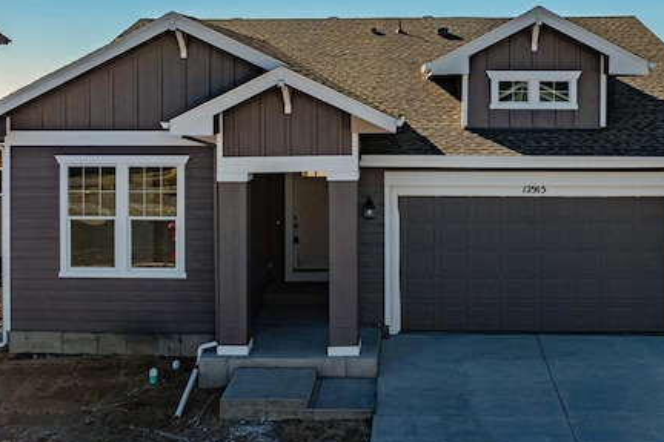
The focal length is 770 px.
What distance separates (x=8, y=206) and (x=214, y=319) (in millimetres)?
3251

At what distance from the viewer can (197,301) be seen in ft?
34.9

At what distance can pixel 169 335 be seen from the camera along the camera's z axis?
1069 centimetres

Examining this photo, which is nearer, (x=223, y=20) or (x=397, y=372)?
(x=397, y=372)

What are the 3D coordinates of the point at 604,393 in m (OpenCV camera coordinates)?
(3.08, 1.95, 8.60)

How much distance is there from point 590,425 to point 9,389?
684 cm

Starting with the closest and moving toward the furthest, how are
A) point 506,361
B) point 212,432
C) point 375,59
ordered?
point 212,432 → point 506,361 → point 375,59

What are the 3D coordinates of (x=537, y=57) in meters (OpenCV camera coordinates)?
(2.95, -2.35, 10.99)

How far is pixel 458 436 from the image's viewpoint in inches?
300

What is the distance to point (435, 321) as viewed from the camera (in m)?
11.1

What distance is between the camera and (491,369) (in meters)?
9.44

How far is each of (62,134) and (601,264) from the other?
304 inches

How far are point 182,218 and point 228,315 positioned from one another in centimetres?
174

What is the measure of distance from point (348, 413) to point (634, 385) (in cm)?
338

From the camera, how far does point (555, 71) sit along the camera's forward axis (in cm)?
1098

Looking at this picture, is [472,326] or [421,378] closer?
[421,378]

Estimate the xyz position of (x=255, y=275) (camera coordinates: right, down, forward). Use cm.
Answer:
(-108, 78, 1102)

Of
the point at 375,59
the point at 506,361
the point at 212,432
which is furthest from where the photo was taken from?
the point at 375,59

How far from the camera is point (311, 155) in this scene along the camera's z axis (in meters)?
9.40

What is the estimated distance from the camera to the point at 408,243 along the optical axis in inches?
432

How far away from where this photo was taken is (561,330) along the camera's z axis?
10.9m

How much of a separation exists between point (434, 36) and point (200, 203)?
20.8 feet

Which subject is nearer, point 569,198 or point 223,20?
point 569,198
